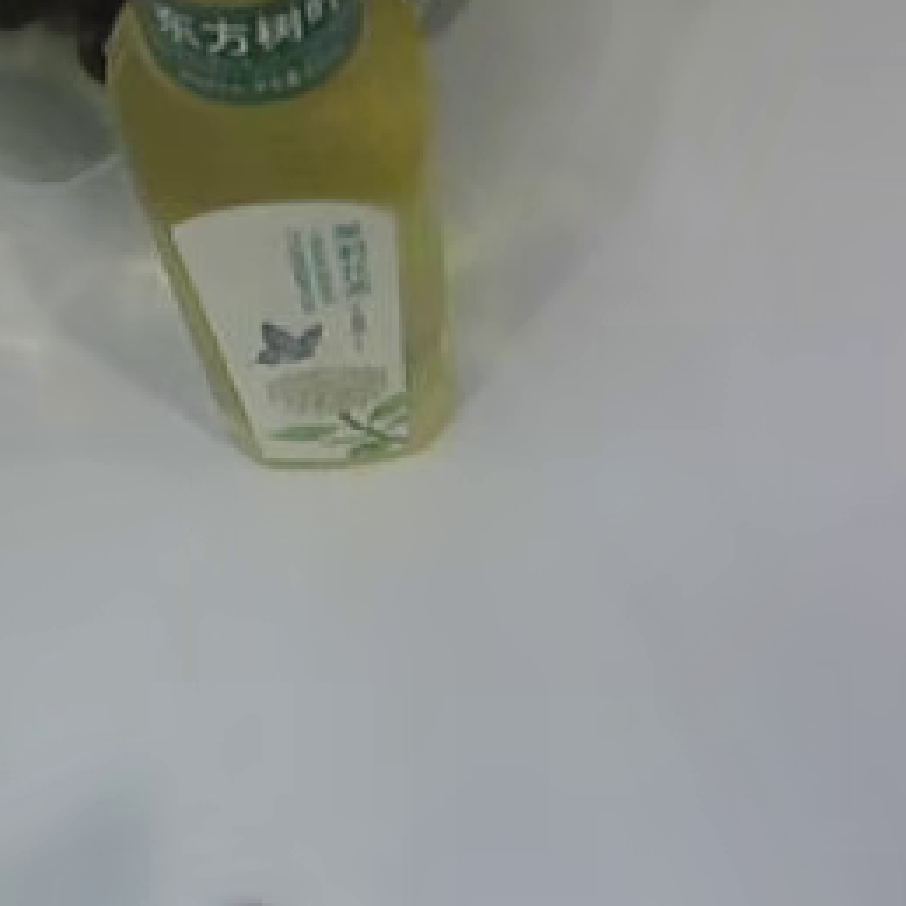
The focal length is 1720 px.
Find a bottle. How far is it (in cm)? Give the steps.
Location: (267, 68)
Edge pixels: (125, 136), (427, 102)
Size in pixels = sqrt((427 - 125)**2 + (136 - 102)**2) = 304 px
True size ~ 5.8 cm
Depth = focal length * true size / size in pixels = 1720 * 5.8 / 304 = 32.8 cm
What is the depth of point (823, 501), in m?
0.45
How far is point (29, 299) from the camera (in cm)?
46.3
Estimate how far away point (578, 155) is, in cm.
48.7
